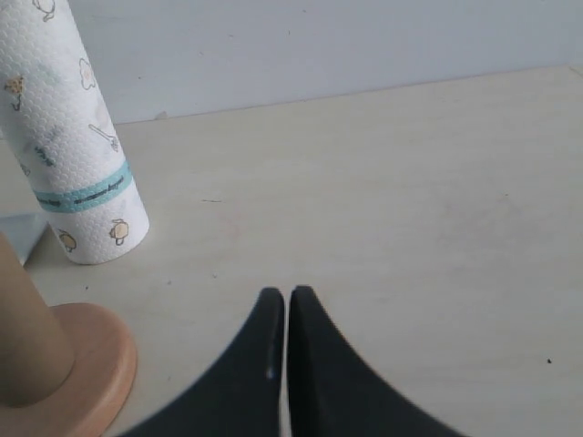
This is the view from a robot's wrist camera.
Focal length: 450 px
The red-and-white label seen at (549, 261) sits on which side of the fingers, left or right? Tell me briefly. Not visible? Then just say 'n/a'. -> n/a
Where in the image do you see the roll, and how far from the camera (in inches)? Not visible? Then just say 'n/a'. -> (68, 155), 14.6 inches
